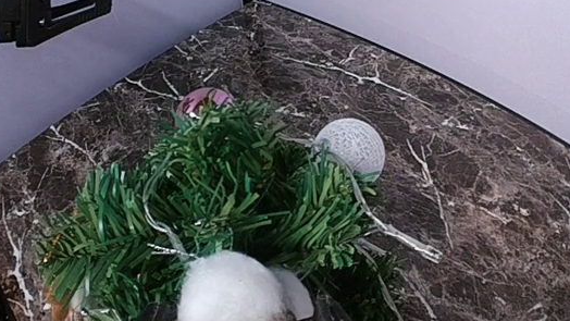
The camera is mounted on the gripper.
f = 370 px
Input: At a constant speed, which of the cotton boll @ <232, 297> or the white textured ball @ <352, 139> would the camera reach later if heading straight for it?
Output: the white textured ball
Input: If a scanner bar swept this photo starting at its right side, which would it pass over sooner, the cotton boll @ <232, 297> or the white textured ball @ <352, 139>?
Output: the white textured ball
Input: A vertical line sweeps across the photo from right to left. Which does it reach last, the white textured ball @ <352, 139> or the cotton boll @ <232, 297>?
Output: the cotton boll
